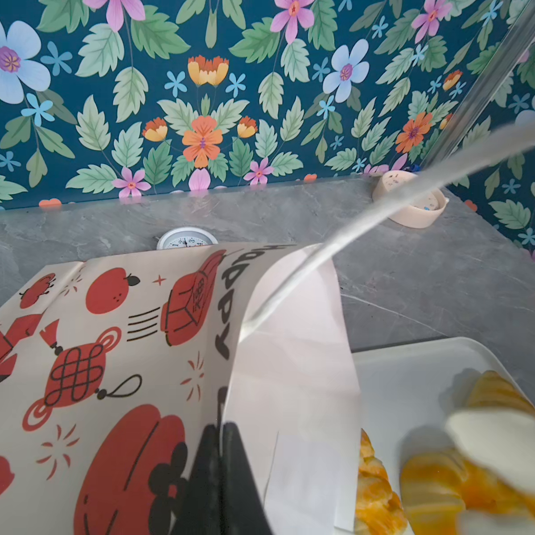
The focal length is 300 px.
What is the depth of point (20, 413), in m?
0.149
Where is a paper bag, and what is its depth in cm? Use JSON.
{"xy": [45, 433], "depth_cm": 13.1}
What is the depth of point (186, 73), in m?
0.426
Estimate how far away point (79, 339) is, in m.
0.168
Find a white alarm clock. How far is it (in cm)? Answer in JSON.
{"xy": [185, 236], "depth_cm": 40.5}
